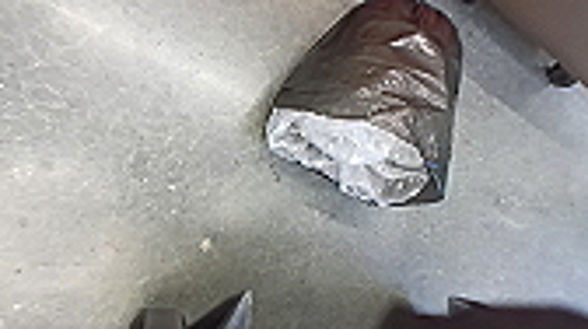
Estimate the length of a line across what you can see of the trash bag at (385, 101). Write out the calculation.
Real size: about 25.7 cm
Opposite edges: (282, 89), (452, 110)
Apparent size = sqrt((452 - 282)^2 + (110 - 89)^2) = 171 px
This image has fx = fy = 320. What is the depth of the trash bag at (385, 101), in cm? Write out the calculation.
Depth = focal length * real size / apparent size = 320 * 25.7 / 171 = 48.1 cm
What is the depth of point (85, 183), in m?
0.483
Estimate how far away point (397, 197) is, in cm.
54.5
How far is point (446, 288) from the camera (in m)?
0.817
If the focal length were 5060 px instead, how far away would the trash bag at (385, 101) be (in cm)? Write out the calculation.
Depth = focal length * real size / apparent size = 5060 * 25.7 / 171 = 760.5 cm
